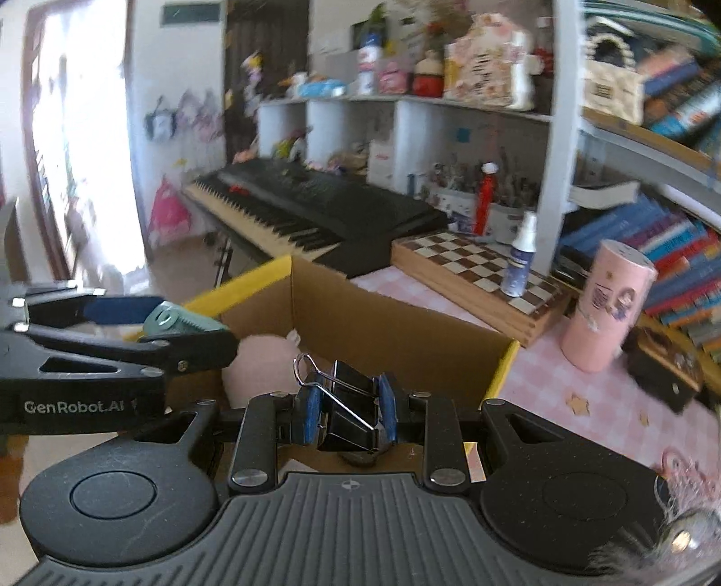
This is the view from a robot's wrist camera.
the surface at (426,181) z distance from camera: 82.1cm
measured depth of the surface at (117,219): 216.9cm
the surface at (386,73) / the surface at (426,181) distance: 30.2cm
